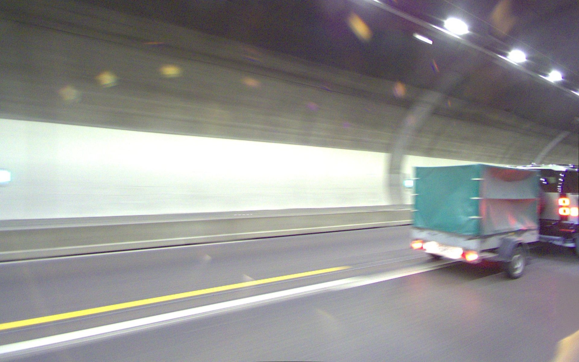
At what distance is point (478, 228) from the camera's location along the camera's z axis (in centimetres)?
455

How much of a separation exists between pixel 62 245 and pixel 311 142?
1093 centimetres

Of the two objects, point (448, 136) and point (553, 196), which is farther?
point (448, 136)

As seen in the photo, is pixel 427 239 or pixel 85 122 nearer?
pixel 427 239

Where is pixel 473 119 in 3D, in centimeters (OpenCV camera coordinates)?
(1179, -395, 1928)

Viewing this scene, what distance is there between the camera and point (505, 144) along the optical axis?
77.0ft

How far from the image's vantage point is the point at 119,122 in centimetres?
1039

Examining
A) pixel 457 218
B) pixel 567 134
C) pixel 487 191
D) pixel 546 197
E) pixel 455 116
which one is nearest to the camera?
pixel 457 218

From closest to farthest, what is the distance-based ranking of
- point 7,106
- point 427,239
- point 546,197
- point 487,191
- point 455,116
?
point 427,239, point 487,191, point 546,197, point 7,106, point 455,116

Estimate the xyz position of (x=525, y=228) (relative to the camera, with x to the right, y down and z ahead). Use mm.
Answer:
(4340, 803, 5510)

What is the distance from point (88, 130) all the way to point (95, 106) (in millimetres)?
825

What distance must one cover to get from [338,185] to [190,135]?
8000 millimetres

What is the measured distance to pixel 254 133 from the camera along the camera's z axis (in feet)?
42.6

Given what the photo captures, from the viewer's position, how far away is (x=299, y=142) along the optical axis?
14236 mm

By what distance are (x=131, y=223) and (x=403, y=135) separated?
48.2 feet

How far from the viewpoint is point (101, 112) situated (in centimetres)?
999

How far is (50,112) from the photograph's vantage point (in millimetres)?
9323

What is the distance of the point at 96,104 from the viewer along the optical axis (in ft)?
32.2

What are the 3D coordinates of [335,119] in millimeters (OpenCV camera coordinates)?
(2134, -2988, 14571)

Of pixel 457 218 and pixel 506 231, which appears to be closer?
pixel 457 218

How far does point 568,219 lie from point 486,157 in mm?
20999

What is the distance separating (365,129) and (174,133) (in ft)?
31.6

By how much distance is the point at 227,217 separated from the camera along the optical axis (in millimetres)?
12054
